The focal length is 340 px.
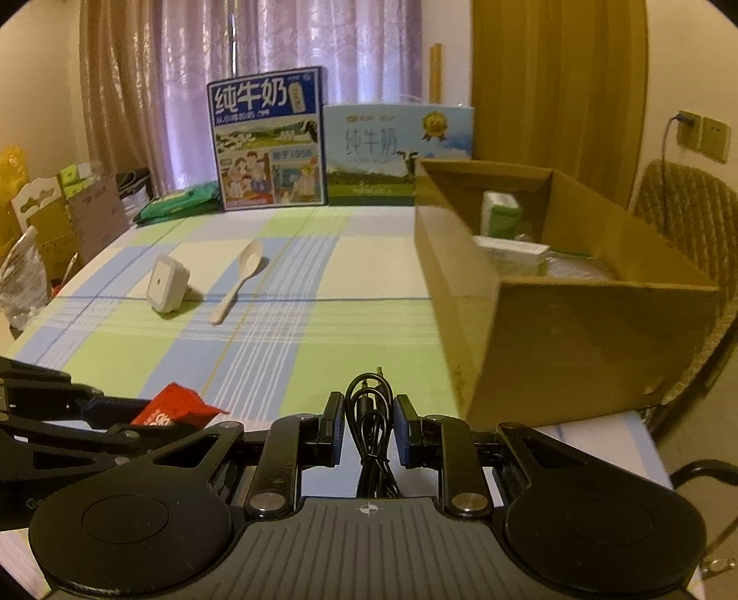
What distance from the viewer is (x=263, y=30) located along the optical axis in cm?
108.0

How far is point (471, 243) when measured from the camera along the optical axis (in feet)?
0.663

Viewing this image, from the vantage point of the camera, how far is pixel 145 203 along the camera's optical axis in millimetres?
1377

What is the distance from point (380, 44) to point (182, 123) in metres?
0.997

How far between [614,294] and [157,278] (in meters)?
0.464

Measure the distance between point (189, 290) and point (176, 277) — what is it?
5.6 cm

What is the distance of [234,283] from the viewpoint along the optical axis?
43.0cm

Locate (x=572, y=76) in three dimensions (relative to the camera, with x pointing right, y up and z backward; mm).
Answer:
(480, 568, -550)

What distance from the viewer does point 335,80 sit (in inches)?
49.08

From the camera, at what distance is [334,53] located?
3.853 feet

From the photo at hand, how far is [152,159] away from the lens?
53.40 inches

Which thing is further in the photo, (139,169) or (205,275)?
(139,169)

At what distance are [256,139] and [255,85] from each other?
0.356 ft

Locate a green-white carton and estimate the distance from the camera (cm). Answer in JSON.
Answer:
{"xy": [500, 214], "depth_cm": 30.8}

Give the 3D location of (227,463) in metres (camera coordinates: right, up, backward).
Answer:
(-0.032, -0.033, -0.070)

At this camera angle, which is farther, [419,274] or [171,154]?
[171,154]

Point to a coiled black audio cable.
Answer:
[371, 415]

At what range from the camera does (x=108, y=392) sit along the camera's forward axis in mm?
270

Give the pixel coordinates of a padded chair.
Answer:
(687, 217)

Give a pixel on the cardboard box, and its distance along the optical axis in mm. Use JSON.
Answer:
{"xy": [544, 314], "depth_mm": 174}
